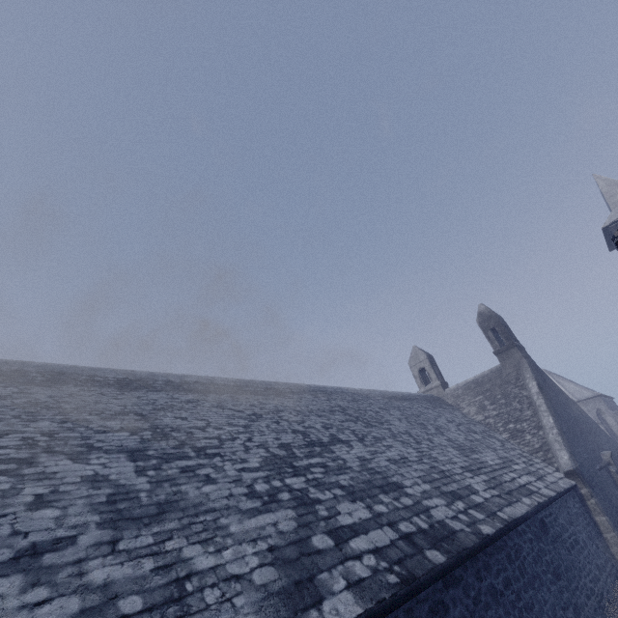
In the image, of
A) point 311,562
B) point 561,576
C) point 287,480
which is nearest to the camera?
point 311,562

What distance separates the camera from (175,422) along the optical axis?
301 inches

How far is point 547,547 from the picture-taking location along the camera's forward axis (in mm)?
7688

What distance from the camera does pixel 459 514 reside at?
6.62 meters

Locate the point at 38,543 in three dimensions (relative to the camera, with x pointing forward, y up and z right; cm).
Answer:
(351, -266, -308)

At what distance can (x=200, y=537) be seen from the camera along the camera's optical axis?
4.20 m

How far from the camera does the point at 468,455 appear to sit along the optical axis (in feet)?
35.3

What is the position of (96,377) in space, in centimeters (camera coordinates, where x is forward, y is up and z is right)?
(909, -200, -626)

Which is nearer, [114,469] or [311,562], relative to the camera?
[311,562]

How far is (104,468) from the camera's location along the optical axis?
517 centimetres

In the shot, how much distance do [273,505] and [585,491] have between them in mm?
12077

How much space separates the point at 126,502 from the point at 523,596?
298 inches

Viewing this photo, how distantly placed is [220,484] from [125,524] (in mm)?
1679

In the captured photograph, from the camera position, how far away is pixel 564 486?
10.2 meters

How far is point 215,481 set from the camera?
5.57 m

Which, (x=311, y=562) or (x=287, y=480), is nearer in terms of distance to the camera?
(x=311, y=562)

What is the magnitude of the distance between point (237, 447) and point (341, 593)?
3819 mm

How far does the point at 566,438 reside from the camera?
1286 cm

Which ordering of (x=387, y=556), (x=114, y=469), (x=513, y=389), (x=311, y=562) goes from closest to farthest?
1. (x=311, y=562)
2. (x=387, y=556)
3. (x=114, y=469)
4. (x=513, y=389)

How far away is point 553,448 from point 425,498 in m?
9.42

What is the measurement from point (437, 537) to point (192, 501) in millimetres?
4368

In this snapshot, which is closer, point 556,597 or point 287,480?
point 287,480

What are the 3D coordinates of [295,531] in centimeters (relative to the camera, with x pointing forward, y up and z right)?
(475, -342, -20)
